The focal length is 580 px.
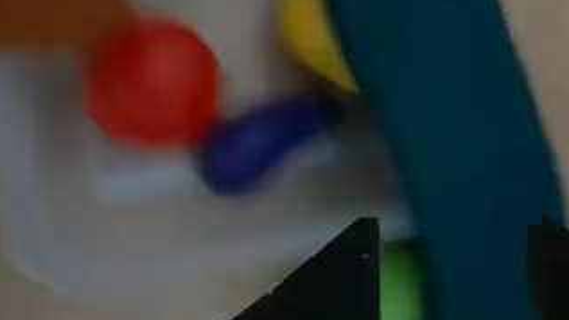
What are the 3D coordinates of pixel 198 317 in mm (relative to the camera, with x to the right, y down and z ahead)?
(-37, 71, 278)

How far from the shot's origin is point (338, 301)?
0.07 meters

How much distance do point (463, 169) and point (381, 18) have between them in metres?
0.07

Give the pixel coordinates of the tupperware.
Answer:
[60,227]

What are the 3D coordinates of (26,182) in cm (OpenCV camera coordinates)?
(-8.1, 0.7, 20.7)

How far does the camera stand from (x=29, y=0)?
19.4cm

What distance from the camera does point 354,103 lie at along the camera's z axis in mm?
304

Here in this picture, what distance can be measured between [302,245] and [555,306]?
0.481 feet

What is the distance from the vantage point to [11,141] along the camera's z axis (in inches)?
8.02

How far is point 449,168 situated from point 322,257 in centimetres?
15.4

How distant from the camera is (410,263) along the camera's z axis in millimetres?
263

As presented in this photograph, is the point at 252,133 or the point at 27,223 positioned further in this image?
the point at 252,133

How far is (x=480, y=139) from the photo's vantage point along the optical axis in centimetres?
24.7

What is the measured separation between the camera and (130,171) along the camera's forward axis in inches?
10.82

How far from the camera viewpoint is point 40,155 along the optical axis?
26.6 cm

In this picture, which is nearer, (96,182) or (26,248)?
(26,248)

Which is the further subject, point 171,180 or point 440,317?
point 171,180

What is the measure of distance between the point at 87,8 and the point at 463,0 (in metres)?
0.16
